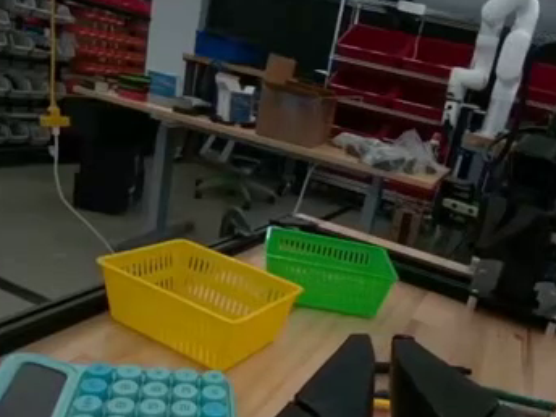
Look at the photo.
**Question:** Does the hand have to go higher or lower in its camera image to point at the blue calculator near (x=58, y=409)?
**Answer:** down

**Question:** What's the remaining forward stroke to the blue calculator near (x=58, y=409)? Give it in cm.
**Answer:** 17.2 cm

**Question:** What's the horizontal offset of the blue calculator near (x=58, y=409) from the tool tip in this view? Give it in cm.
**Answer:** 18.2 cm left

